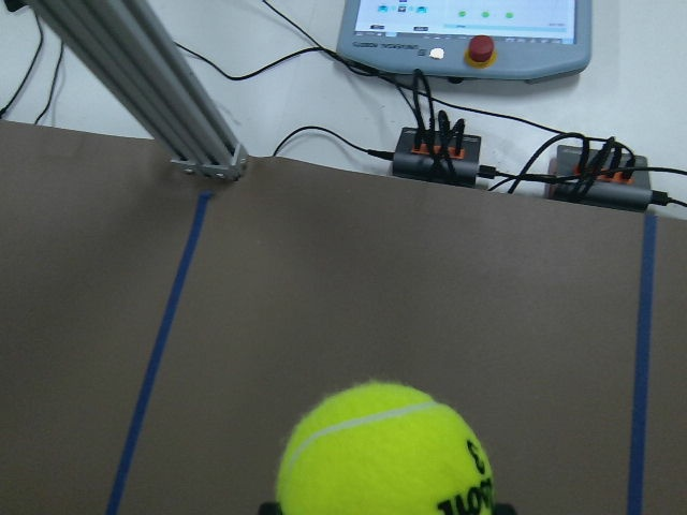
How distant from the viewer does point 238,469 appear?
408mm

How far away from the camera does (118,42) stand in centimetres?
32.2

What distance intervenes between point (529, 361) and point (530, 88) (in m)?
0.356

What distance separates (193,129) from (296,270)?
5.95 inches

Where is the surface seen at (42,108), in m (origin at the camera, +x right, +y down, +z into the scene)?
(-0.410, -0.200, 0.671)

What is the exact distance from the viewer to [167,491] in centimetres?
41.0

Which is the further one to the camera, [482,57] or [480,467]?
[482,57]

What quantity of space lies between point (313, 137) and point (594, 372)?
40.5 centimetres

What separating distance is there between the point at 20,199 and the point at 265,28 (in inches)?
14.57

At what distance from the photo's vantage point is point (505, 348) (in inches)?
16.16

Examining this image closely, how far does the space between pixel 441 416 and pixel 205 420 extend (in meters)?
0.343

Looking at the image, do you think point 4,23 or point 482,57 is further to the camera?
point 4,23

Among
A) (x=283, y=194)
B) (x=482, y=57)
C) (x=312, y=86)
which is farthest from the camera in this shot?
(x=312, y=86)

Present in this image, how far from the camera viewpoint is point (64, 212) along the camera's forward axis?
50.7 cm

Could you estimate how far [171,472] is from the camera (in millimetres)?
414

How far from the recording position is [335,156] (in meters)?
0.607

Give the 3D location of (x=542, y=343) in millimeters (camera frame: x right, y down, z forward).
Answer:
(164, 73, 408)

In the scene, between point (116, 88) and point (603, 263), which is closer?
point (116, 88)

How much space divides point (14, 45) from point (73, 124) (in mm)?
175

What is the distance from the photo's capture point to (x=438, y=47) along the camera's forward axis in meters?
0.601

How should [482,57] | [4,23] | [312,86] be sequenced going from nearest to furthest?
1. [482,57]
2. [312,86]
3. [4,23]

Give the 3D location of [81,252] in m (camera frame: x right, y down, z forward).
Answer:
(-0.260, -0.003, 0.490)

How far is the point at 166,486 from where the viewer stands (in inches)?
16.17
